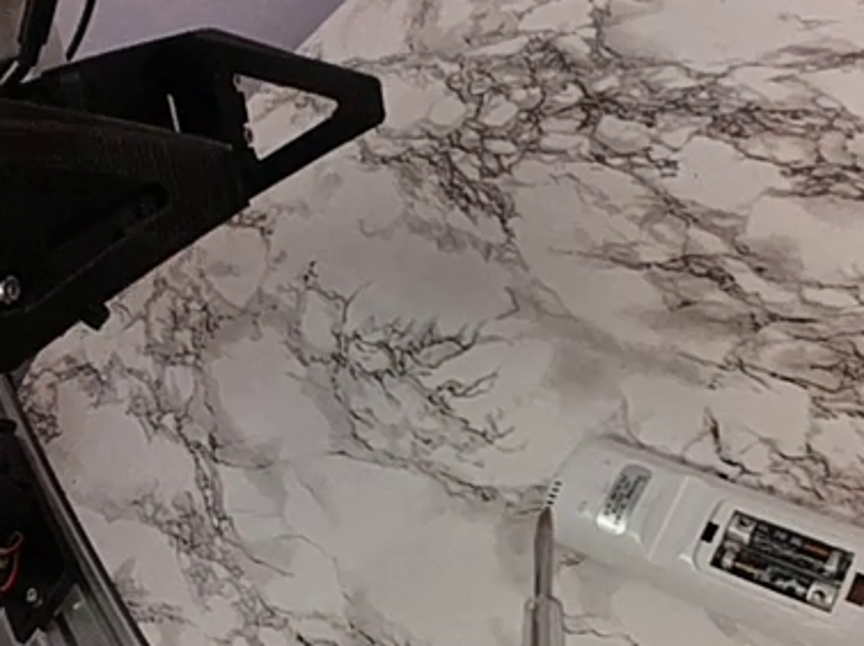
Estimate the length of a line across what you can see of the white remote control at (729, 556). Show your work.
Real size ≈ 4.3 cm
Endpoints: (709, 608), (754, 493)
Apparent size = sqrt((754 - 709)^2 + (608 - 493)^2) = 123 px
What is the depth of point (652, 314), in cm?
34.2
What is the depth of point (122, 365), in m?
0.512
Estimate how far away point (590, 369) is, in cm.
34.2
